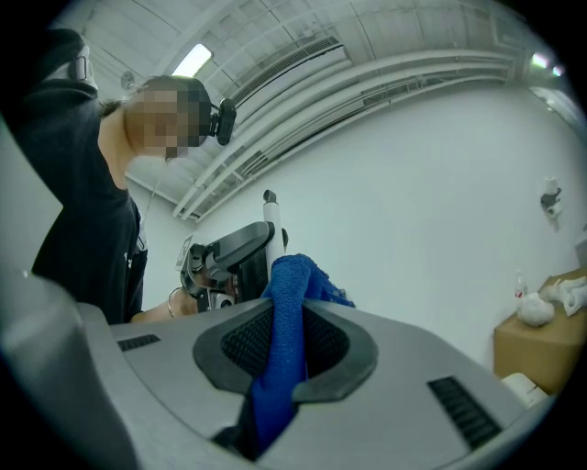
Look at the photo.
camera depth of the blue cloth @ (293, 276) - 104 mm
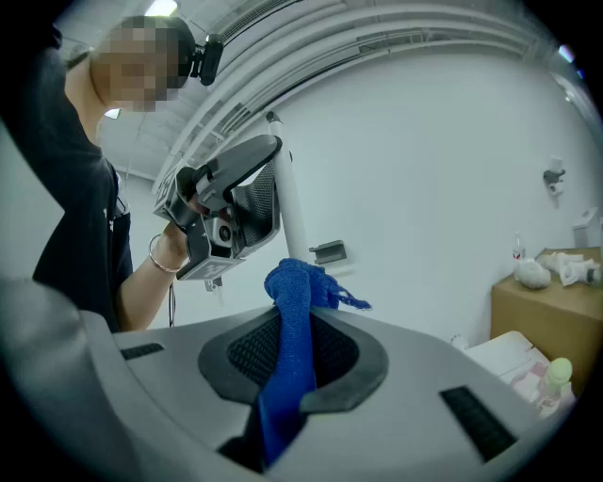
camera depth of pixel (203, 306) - 1386 mm
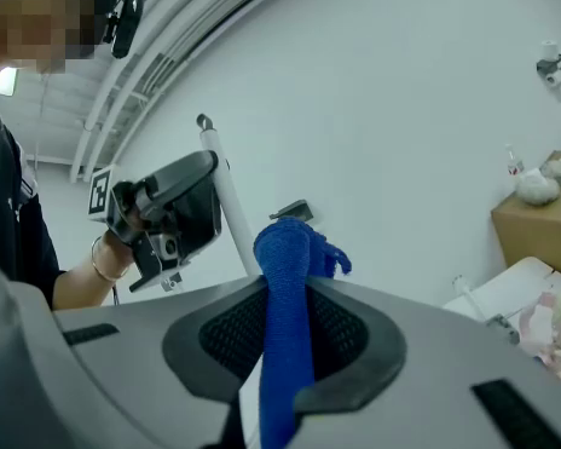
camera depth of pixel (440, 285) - 665 mm
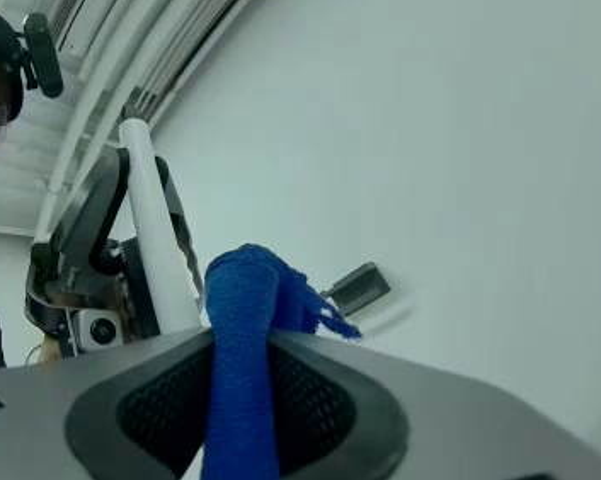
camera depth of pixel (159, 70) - 1218 mm
